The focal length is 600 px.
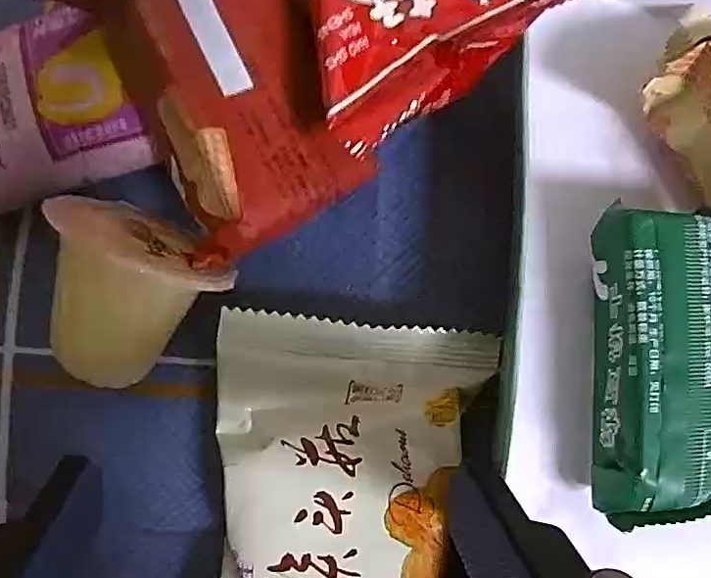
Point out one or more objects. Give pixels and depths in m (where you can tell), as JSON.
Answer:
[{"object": "jelly cup", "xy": [115, 288], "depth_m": 0.120}, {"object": "white tray", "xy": [554, 25]}, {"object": "white pastry packet", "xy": [329, 495], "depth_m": 0.127}]

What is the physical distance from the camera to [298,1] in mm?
130

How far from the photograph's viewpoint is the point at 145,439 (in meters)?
0.145

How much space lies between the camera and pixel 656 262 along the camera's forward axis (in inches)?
5.05

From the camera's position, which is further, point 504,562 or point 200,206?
point 200,206

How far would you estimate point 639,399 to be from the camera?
0.124 m

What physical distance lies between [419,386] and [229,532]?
55mm

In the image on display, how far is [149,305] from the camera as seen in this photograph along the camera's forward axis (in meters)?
0.124

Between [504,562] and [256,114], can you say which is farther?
[256,114]

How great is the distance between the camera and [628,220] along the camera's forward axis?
0.432 ft

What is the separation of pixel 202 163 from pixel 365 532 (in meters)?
0.087

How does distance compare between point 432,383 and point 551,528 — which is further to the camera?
point 432,383

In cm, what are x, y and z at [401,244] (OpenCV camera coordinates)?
(1.2, -1.1, 15.6)

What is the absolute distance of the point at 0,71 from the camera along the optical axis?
12.5 centimetres

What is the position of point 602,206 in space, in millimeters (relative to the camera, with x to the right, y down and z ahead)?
(69, -23, 157)

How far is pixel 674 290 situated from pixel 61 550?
137 mm

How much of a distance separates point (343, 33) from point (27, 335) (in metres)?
0.115

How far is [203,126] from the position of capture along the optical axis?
117mm
